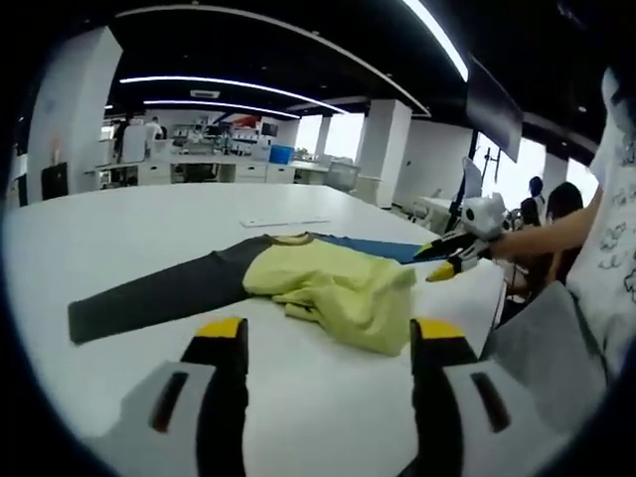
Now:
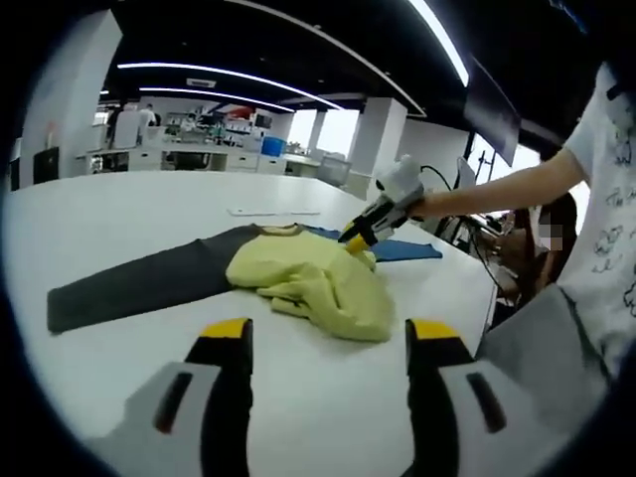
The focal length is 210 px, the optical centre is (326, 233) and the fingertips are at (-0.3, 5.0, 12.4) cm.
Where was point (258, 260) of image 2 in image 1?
[272, 270]
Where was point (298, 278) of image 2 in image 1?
[310, 285]
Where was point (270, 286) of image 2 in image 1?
[284, 293]
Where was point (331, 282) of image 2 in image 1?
[341, 288]
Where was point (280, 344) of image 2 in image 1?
[290, 348]
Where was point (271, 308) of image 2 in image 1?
[285, 313]
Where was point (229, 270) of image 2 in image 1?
[245, 280]
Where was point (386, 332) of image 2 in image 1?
[398, 338]
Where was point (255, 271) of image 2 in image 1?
[270, 280]
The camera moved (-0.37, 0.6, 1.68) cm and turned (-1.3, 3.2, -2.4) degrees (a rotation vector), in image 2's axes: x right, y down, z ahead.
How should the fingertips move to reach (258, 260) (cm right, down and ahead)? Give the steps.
In image 1: (272, 270)
Lens distortion: small
Corrected for the turn = (272, 270) rotated by (1.3, -3.2, 2.4) degrees = (258, 263)
Parallax in y = 263 - 260 = 3 px, too small to triangulate
Estimated depth ~ 33.9 cm
Right of the camera ~ -11.4 cm
Down from the camera ~ 4.6 cm
Offset = (right, down, depth) - fingertips = (-11.4, 4.6, 33.9) - (-0.3, 5.0, 12.4) = (-11.1, -0.4, 21.5) cm
Between the fingers? no
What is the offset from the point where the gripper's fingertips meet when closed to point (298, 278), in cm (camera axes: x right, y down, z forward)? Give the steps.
In image 1: (310, 285)
Lens distortion: small
Corrected for the turn = (310, 285) rotated by (1.3, -3.2, 2.4) degrees = (296, 279)
Parallax in x = 296 - 298 = -2 px, too small to triangulate
Estimated depth ~ 28.5 cm
Right of the camera ~ -3.9 cm
Down from the camera ~ 6.3 cm
Offset = (right, down, depth) - fingertips = (-3.9, 6.3, 28.5) - (-0.3, 5.0, 12.4) = (-3.6, 1.3, 16.1) cm
Between the fingers? no
